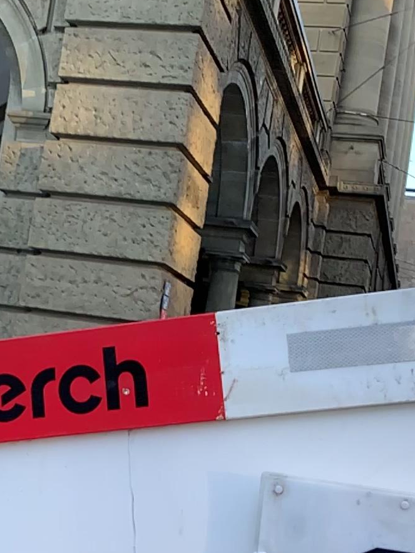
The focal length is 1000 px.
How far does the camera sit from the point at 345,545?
4.14 ft

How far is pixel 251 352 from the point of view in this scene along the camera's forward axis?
1.35 metres

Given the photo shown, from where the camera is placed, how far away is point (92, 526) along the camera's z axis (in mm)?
1369

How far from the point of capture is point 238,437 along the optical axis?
135cm

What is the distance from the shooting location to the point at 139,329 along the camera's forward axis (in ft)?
4.59

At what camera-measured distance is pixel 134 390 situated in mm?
1364

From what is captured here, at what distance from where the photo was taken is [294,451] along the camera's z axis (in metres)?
1.34
